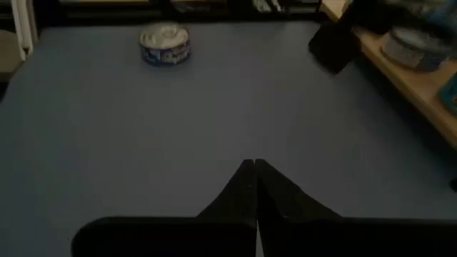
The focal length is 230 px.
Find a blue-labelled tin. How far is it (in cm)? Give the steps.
Pixel: (164, 38)
Endpoints: (140, 44), (189, 44)
Size in pixels = 189 - 140 = 49 px
Real size ≈ 7.5 cm
Distance from the camera = focal length · real size / size in pixels = 230 · 7.5 / 49 = 35.2 cm
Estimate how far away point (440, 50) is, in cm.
29.0
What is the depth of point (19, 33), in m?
0.369
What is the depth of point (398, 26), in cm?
20.1
